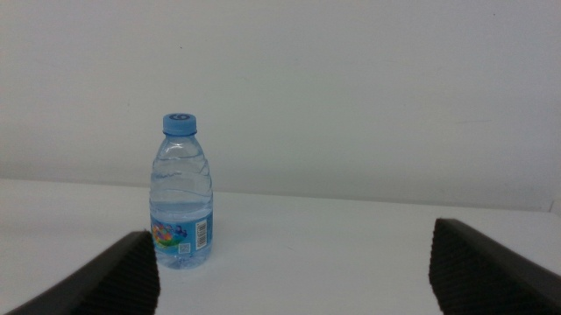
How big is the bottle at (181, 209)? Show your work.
Real span ~ 16.7 cm
Edge pixels: (181, 113), (181, 268)
Span in the image = 268 - 113 = 155 px
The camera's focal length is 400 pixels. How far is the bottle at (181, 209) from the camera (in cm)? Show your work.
Distance from the camera = focal length * real span / span in the image = 400 * 16.7 / 155 = 43.1 cm
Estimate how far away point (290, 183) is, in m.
0.684
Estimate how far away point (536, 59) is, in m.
0.604
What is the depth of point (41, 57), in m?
0.604
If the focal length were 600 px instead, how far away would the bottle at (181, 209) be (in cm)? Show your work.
Distance from the camera = focal length * real span / span in the image = 600 * 16.7 / 155 = 64.6 cm
